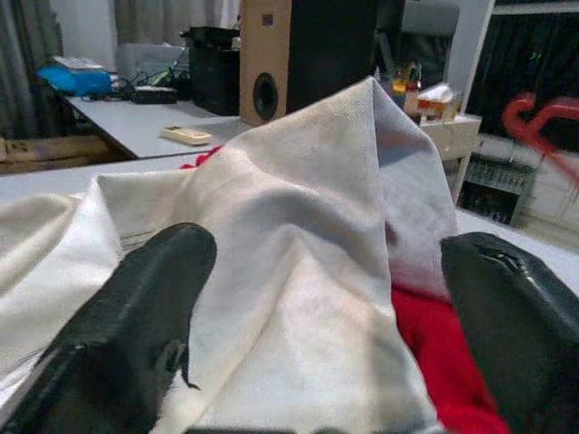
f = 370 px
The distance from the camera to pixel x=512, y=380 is 2.8 inches.
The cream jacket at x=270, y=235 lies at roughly 5.2 inches from the camera.
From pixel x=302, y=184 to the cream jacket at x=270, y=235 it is 1.0 inches.
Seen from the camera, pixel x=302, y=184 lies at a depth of 5.6 inches.
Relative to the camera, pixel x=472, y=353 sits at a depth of 3.3 inches.
